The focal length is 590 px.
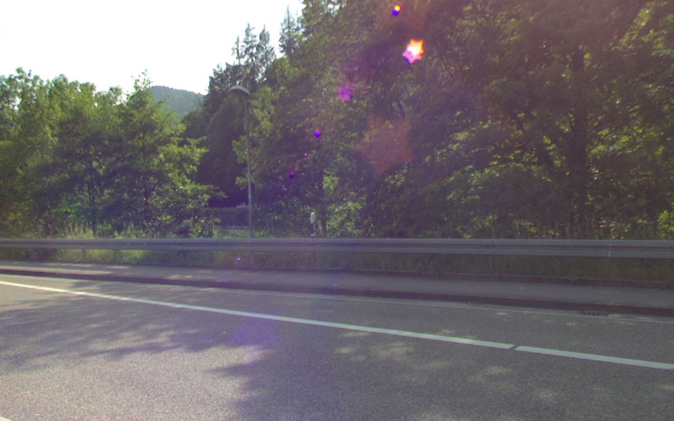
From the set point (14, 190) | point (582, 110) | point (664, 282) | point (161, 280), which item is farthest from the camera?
point (14, 190)

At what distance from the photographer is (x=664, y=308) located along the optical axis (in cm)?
959

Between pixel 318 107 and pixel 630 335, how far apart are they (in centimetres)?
1623

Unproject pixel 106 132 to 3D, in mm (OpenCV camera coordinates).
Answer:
(-10247, -3359, 25189)

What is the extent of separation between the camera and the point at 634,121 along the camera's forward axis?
16.1m

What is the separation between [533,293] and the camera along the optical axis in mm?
10909

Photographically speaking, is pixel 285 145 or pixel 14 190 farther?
pixel 14 190

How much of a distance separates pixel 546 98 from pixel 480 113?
145 cm

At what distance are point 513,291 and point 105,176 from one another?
18.5 meters

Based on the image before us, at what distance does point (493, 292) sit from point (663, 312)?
8.32 feet

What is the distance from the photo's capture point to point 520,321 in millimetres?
8985

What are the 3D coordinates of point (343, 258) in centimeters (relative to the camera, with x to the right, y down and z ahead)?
(13, 110, 1413)

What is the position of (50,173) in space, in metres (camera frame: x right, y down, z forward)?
(-12.56, -1.57, 24.53)

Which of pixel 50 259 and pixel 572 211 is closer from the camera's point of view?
pixel 572 211

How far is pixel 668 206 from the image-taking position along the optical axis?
46.9 ft

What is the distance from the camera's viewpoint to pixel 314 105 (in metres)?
21.1

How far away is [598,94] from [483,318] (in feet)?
21.0

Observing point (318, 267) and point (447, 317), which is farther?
point (318, 267)

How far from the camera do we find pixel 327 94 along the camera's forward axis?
20923 mm

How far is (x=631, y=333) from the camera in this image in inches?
321

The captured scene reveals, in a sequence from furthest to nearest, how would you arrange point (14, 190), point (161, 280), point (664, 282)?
point (14, 190), point (161, 280), point (664, 282)

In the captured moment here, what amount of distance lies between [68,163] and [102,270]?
1037cm

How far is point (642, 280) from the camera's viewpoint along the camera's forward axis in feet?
36.1
